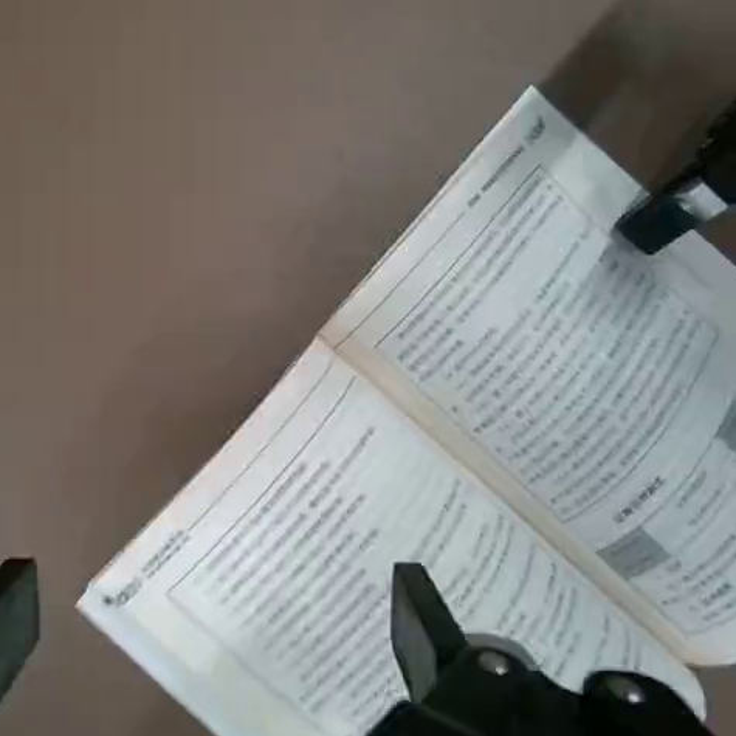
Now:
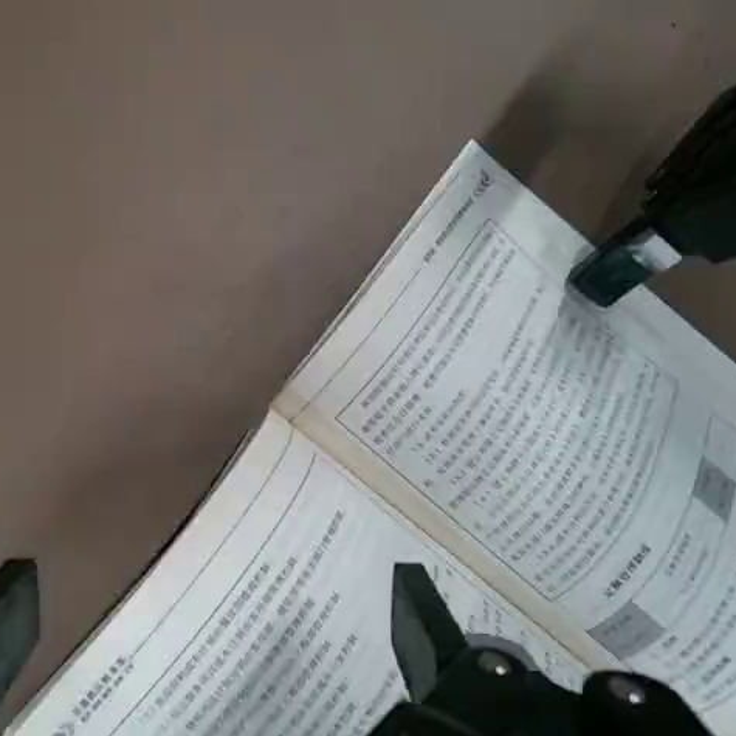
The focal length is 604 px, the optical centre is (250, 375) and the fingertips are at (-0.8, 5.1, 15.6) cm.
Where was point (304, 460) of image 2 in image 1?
[342, 382]
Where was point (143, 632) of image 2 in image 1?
[198, 512]
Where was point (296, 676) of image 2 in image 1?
[324, 559]
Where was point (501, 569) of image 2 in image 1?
[518, 490]
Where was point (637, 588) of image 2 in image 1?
[647, 515]
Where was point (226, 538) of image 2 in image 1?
[269, 442]
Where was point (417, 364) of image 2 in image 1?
[453, 302]
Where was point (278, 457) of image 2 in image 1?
[318, 378]
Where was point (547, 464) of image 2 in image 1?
[570, 398]
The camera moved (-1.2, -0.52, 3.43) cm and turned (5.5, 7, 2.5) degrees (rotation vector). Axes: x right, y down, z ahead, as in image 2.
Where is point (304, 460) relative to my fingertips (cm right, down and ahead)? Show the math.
Same point in image 1: (342, 382)
Lens distortion: small
Without the rotation = (342, 382) rotated by (-5.5, -7, -2.5) degrees = (269, 437)
Parallax in x = 269 - 304 = -35 px
Pixels from centre = 269 - 250 = 19 px
Depth = (focal length * move right - pixels from centre * move ahead) / parallax = (604 * (-1.2) - 19 * 3.43) / (-35) = (-724.8 - 65.17) / (-35) = -789.97 / (-35) = 22.6 cm
Right of the camera = (x - centre x) * depth / focal length = (304 - 250) * 22.6 / 604 = 2.0 cm
Down from the camera = (y - centre y) * depth / focal length = (460 - 375) * 22.6 / 604 = 3.2 cm
Offset = (right, down, depth) - fingertips = (2.0, 3.2, 22.6) - (-0.8, 5.1, 15.6) = (2.8, -1.9, 7.0) cm
If I closed now, would that point be between the fingertips? no
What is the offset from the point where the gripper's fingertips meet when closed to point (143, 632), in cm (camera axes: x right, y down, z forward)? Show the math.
Same point in image 1: (198, 512)
Lens distortion: small
Without the rotation = (198, 512) rotated by (-5.5, -7, -2.5) degrees = (128, 582)
Parallax in y = 582 - 632 = -50 px
Pixels from centre = 582 - 375 = 207 px
Depth = (focal length * move down - pixels from centre * move ahead) / parallax = (604 * (-0.52) - 207 * 3.43) / (-50) = (-314.08 - 710.01) / (-50) = -1024.09 / (-50) = 20.5 cm
Right of the camera = (x - centre x) * depth / focal length = (143 - 250) * 20.5 / 604 = -3.6 cm
Down from the camera = (y - centre y) * depth / focal length = (632 - 375) * 20.5 / 604 = 8.7 cm
Offset = (right, down, depth) - fingertips = (-3.6, 8.7, 20.5) - (-0.8, 5.1, 15.6) = (-2.8, 3.6, 4.9) cm
If I closed now, would that point be between the fingertips? no
